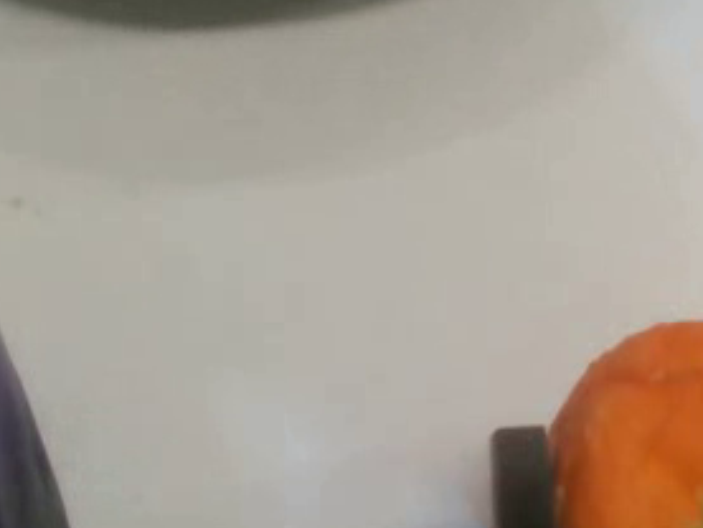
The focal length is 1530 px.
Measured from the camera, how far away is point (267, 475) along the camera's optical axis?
0.257 meters

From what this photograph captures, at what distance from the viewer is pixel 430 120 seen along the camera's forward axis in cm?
26.7

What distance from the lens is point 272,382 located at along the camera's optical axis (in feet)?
0.854

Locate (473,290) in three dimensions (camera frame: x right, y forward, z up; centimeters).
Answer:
(2.1, 26.0, -0.5)

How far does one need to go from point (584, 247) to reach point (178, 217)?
7.0 centimetres

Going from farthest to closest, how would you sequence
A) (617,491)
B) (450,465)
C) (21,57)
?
(21,57), (450,465), (617,491)

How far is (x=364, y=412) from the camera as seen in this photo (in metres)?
0.257

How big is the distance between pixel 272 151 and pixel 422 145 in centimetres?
2.6

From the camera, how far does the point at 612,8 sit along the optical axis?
0.268 meters

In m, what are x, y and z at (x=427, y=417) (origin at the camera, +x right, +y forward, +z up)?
(0.013, 0.256, -0.026)

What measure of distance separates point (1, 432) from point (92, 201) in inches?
1.93

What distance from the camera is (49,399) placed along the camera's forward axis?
0.264 metres

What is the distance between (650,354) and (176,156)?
0.116 m

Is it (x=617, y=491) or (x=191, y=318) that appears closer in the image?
(x=617, y=491)

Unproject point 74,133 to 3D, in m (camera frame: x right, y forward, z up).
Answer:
(-0.049, 0.274, 0.023)

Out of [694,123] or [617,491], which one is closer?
[617,491]

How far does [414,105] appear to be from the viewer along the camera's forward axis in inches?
10.56

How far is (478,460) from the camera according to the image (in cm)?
25.3

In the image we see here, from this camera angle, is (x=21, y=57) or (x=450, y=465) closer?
(x=450, y=465)

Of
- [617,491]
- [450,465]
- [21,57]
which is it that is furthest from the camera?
[21,57]

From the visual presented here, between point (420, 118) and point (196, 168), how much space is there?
0.131 feet

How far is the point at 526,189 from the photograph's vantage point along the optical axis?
263 mm

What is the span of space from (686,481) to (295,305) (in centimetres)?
10.9
